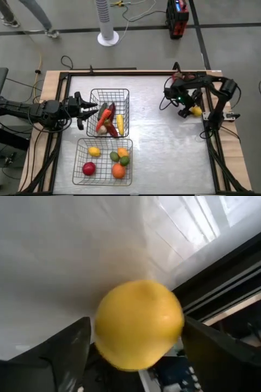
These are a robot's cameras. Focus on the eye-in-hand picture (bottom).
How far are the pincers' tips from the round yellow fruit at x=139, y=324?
The gap is 0.6in.
